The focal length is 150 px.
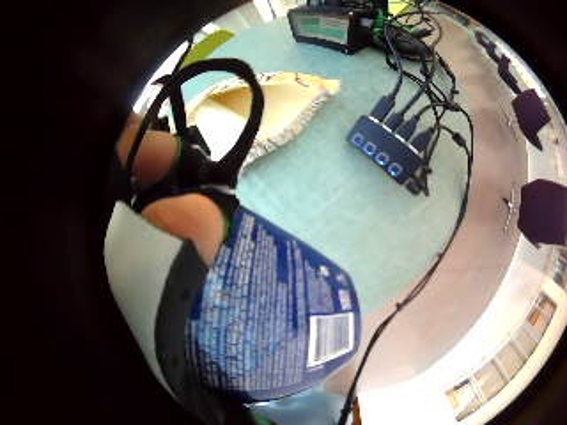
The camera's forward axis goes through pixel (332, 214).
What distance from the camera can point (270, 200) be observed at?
0.189m

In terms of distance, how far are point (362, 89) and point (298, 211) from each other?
206mm

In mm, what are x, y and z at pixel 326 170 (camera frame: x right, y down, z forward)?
(-7, -56, 183)

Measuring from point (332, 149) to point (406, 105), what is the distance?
109 mm

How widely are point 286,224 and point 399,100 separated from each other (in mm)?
257

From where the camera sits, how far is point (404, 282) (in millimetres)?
212

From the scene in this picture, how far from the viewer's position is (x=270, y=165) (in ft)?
0.595

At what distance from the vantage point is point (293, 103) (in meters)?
0.160

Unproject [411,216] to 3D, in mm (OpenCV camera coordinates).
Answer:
(116, 4, 192)

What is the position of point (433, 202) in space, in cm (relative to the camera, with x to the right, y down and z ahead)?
(15.5, -1.8, 18.7)

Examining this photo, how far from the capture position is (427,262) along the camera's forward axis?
20.6cm

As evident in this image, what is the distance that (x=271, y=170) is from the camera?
183 mm

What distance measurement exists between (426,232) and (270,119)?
286mm

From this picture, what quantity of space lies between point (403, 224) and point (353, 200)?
3.19 inches

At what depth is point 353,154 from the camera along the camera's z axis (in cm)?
17.9

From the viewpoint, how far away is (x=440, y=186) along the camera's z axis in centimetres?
18.2

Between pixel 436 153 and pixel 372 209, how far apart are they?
140 mm

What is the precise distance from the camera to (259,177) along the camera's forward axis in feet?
0.604
